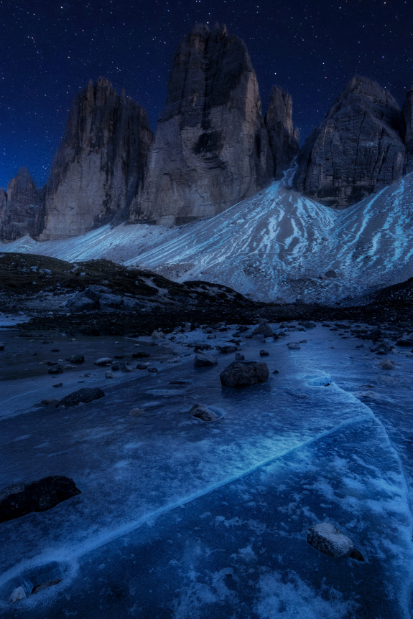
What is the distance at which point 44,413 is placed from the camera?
3.88 meters

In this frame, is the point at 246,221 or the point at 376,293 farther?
the point at 246,221

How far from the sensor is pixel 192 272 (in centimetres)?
4042

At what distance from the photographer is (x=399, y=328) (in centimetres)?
1017

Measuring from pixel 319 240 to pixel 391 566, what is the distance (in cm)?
4713

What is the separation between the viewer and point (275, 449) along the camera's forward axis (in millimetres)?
2685

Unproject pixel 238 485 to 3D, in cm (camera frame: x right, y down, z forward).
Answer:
(23, 130, 221)

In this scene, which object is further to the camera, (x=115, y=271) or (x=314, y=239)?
(x=314, y=239)

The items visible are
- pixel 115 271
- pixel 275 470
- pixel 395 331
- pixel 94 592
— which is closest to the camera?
pixel 94 592

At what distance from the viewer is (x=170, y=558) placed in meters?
1.60

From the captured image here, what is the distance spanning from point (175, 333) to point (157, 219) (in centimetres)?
6498

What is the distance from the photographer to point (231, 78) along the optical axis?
67.5 meters

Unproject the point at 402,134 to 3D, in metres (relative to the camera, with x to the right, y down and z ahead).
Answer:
(40.24, -35.92, 60.70)

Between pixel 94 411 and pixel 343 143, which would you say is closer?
pixel 94 411

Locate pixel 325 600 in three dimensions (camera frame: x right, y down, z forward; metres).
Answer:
(0.53, 1.29, 1.32)

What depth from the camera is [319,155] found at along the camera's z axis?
59.3m

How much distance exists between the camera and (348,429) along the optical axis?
9.91 feet

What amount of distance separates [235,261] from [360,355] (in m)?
35.0

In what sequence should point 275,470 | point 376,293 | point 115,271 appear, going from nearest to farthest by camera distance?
point 275,470
point 376,293
point 115,271

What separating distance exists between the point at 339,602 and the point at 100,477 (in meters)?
1.77

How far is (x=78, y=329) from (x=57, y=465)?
10504mm

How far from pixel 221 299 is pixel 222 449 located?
23657mm

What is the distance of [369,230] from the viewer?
43.7 m
